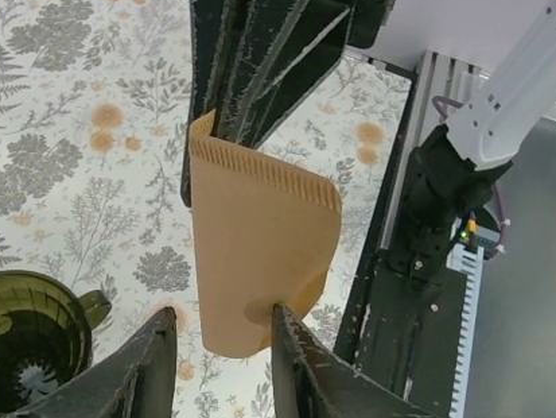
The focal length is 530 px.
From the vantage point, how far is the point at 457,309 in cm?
63.4

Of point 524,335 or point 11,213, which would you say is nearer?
point 11,213

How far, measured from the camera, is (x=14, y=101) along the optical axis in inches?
25.87

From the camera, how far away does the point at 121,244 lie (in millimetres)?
586

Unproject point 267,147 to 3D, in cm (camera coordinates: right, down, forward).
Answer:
(-1.6, -8.0, 70.5)

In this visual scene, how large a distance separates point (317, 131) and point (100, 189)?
302 millimetres

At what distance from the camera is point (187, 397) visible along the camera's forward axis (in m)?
0.515

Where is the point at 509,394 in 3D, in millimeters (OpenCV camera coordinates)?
(256, 206, 593)

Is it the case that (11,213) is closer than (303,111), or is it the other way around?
(11,213)

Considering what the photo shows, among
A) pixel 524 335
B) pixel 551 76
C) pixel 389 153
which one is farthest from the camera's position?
pixel 389 153

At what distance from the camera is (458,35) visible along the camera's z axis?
33.28 inches

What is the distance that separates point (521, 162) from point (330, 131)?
0.281 meters

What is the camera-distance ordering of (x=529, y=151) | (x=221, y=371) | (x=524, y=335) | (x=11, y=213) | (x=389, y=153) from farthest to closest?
(x=529, y=151) → (x=389, y=153) → (x=524, y=335) → (x=11, y=213) → (x=221, y=371)

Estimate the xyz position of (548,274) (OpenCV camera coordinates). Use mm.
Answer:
(341, 84, 694)

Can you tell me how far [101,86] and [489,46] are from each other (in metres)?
0.579

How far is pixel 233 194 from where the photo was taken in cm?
14.8

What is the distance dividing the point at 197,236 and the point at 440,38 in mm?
795

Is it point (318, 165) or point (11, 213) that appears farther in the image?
point (318, 165)

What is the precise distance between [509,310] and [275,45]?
600 mm

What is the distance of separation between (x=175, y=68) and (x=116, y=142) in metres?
0.155

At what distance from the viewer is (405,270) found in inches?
25.26

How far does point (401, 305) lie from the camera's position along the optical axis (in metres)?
0.621

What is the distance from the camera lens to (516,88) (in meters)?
0.498
